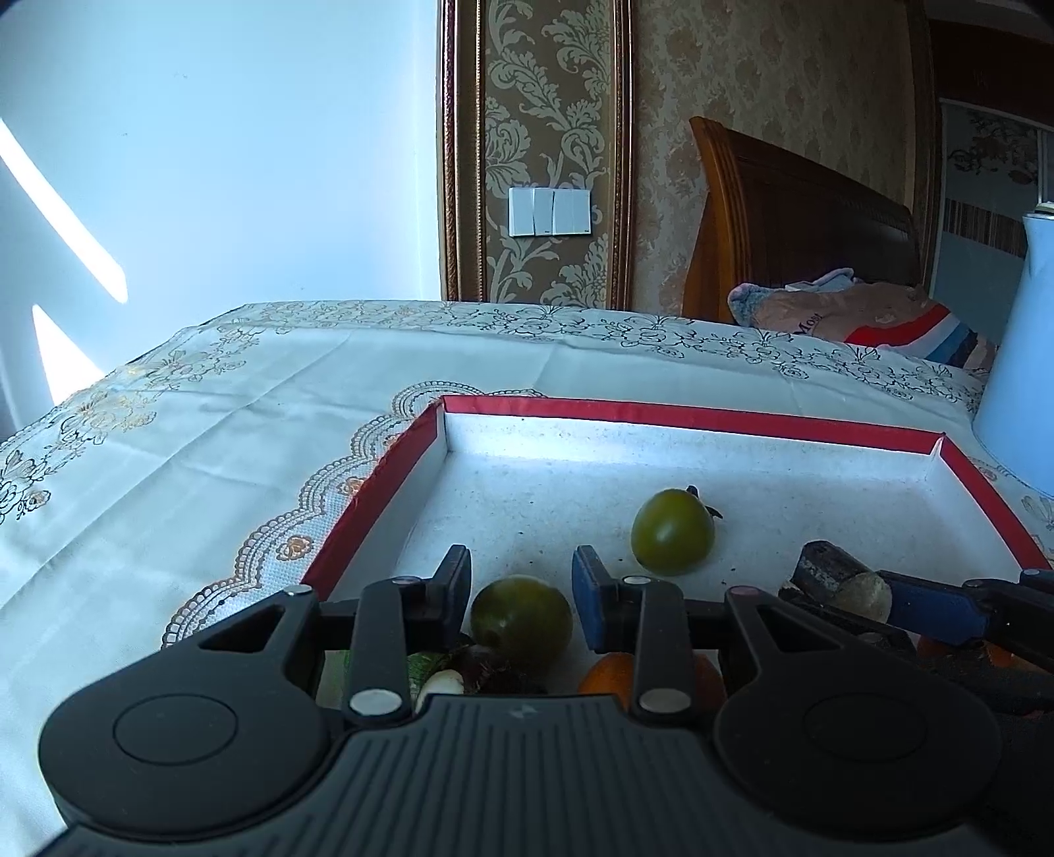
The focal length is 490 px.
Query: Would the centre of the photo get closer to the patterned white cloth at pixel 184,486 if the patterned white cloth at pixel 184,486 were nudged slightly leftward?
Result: No.
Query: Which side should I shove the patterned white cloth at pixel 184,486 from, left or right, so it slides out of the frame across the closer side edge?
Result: Right.
